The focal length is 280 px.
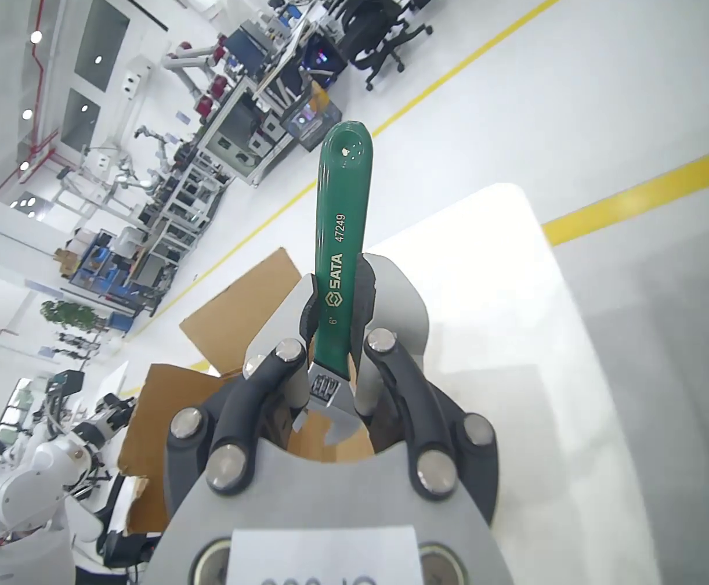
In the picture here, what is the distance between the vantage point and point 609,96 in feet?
3.276

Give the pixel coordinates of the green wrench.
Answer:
(343, 216)

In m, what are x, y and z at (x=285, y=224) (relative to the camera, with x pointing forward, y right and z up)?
(2.575, -0.656, 0.643)

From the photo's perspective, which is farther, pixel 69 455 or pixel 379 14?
pixel 379 14

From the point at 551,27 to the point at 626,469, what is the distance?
6.945 ft

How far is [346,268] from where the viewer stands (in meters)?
0.125

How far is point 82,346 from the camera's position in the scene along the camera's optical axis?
5495mm

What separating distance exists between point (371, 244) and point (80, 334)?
7.161m

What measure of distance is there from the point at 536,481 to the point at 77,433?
645 mm

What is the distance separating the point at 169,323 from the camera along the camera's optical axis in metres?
3.812

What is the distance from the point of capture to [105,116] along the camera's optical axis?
17.330ft

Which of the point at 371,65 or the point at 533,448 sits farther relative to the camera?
the point at 371,65

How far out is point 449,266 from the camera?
45.8 cm

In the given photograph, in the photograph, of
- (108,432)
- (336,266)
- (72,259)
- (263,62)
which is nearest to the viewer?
(336,266)

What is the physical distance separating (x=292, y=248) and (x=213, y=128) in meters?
2.170

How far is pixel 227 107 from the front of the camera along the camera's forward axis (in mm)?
2948

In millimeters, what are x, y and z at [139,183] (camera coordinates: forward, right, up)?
(4217, -3546, 1796)

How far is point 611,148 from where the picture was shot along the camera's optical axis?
36.63 inches
